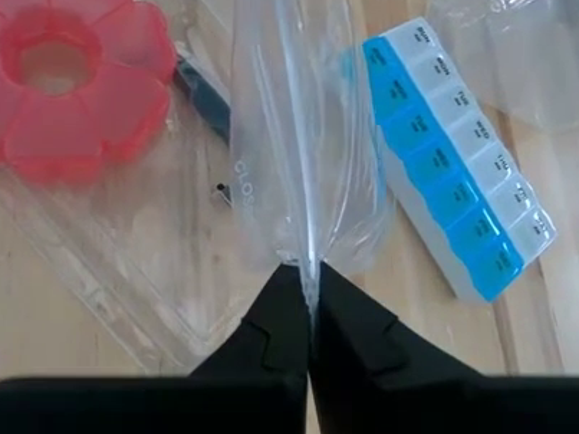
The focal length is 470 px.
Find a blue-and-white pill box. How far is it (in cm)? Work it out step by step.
Pixel: (454, 168)
Edge pixels: (368, 38), (516, 278)
Apparent span = √((516 − 368)² + (278 − 38)²) = 282 px
Actual span ≈ 18.8 cm
Distance from the camera = focal length × actual span ÷ apparent span = 470 × 18.8 ÷ 282 = 31.3 cm
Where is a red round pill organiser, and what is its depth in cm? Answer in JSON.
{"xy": [38, 59], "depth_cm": 25.0}
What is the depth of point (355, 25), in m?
0.35
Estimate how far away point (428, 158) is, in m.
0.31
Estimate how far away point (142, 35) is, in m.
0.25
